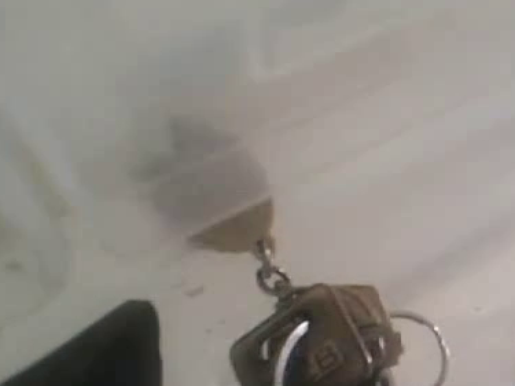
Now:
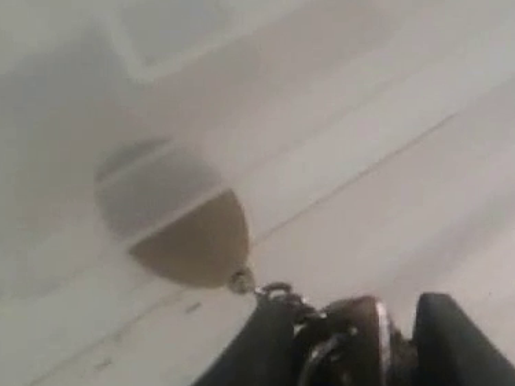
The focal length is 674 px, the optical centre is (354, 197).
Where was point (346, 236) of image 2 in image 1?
[351, 242]
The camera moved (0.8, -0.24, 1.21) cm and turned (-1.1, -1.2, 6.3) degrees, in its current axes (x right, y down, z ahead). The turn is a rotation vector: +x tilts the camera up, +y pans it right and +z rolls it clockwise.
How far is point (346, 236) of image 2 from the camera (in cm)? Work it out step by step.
Same point in image 1: (351, 242)
Lens distortion: small
With the camera's turn undone = (351, 242) rotated by (1.1, 1.2, -6.3) degrees = (369, 228)
Parallax in x = 369 − 346 = 23 px
Pixels from centre = 369 − 354 = 15 px
Depth = (focal length × move right − pixels from centre × move ahead) ÷ parallax = (674 × 0.8 − 15 × 1.21) ÷ 23 = (539.2 − 18.15) ÷ 23 = 521.05 ÷ 23 = 22.7 cm
